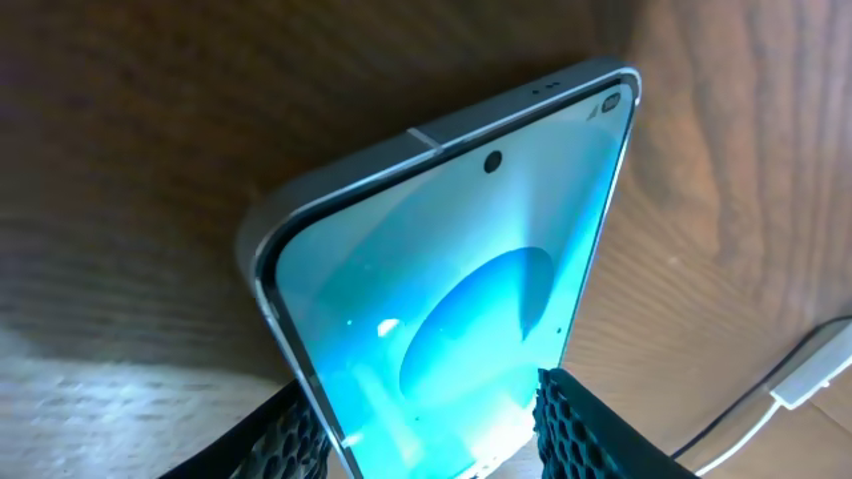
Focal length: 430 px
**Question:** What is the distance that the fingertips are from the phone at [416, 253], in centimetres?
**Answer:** Around 4.3cm

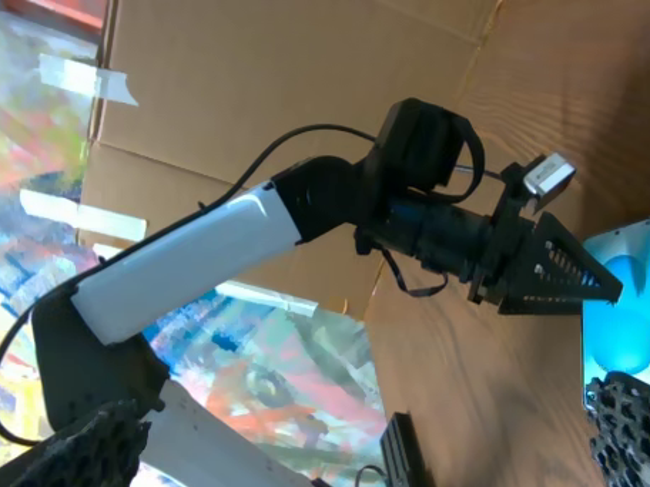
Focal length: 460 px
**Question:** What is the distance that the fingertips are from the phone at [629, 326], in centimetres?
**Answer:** Around 32.0cm

